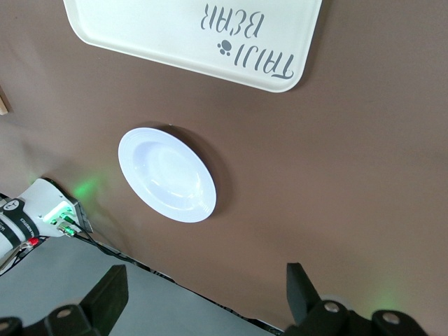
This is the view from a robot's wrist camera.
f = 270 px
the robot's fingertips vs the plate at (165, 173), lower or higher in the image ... lower
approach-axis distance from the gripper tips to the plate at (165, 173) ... 38.8 centimetres
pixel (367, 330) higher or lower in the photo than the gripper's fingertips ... lower
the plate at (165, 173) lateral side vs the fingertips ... left
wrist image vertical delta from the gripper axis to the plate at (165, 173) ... up: 0.7 centimetres
